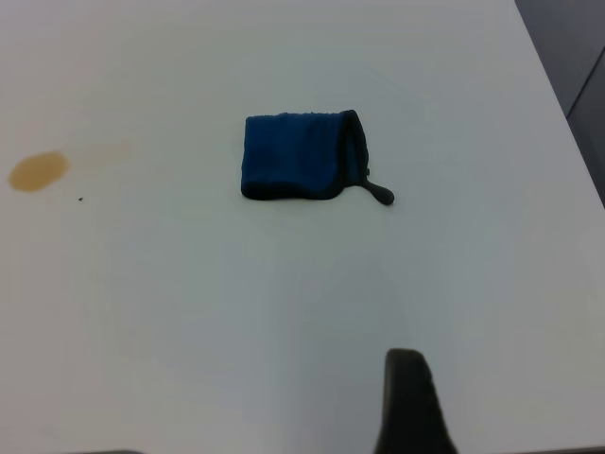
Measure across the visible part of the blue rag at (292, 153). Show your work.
Physical size ~ 12.5 cm
Opposite edges: (244, 152), (368, 157)
Apparent size = sqrt((368 - 244)**2 + (157 - 152)**2) = 124 px
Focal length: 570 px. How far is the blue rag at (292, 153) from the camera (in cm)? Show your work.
Depth = focal length * physical size / apparent size = 570 * 12.5 / 124 = 57.5 cm
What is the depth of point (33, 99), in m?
0.65
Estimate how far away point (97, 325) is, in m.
0.49
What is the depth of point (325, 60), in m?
0.68
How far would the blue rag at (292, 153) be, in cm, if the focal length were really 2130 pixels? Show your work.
Depth = focal length * physical size / apparent size = 2130 * 12.5 / 124 = 214.7 cm
